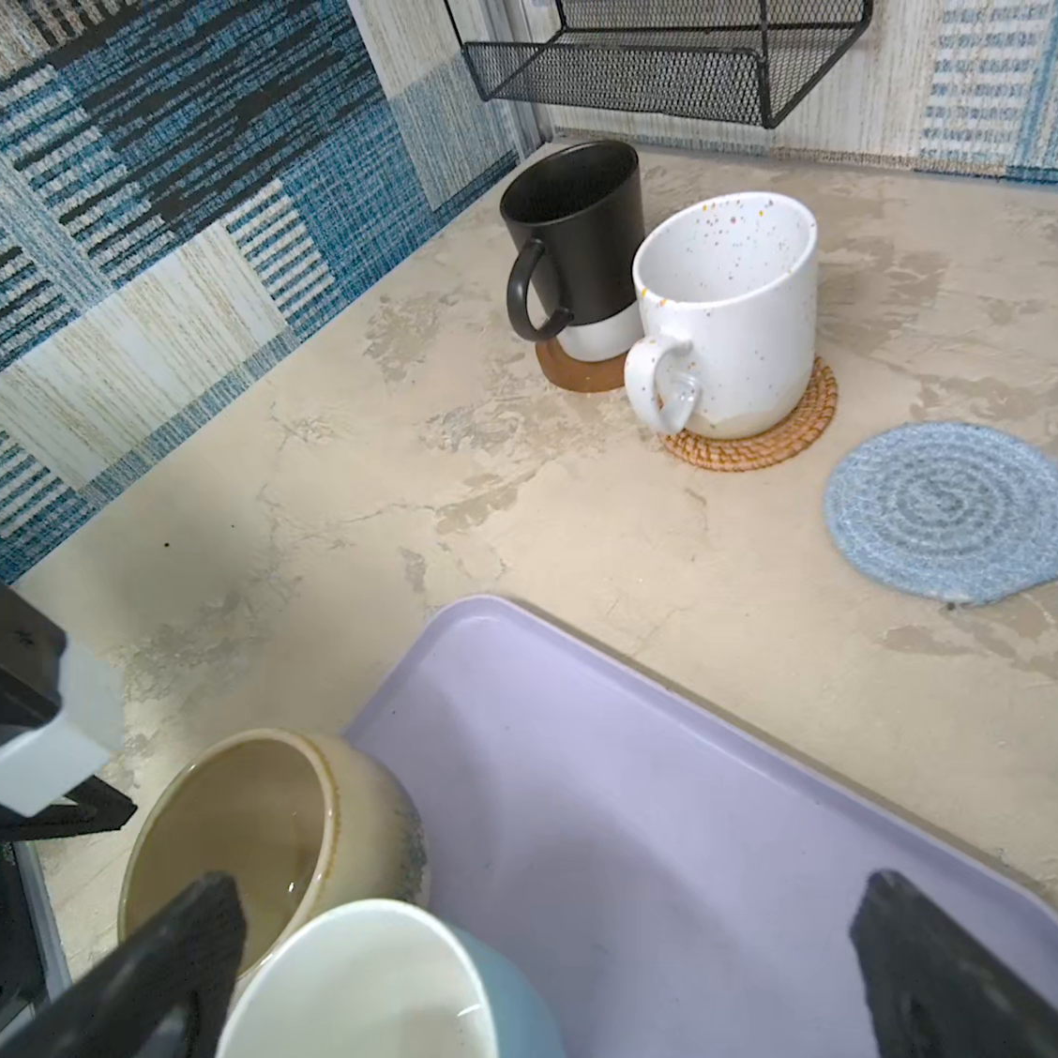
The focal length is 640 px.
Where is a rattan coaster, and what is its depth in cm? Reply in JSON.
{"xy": [760, 444], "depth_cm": 36.8}
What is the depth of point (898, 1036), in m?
0.085
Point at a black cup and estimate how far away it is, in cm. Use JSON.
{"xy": [586, 223], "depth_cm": 36.7}
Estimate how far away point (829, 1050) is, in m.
0.212
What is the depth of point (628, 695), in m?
0.304
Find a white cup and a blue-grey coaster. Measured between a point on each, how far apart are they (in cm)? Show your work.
White cup: pixel (732, 303), depth ≈ 29.4 cm
Blue-grey coaster: pixel (955, 512), depth ≈ 30.4 cm
Offset in the image plane ≈ 14.2 cm
Depth offset = 30.4 - 29.4 = 1.0 cm
Distance = √(offset in the image plane² + depth offset²) = √(14.2² + 1.0²) = 14.2 cm
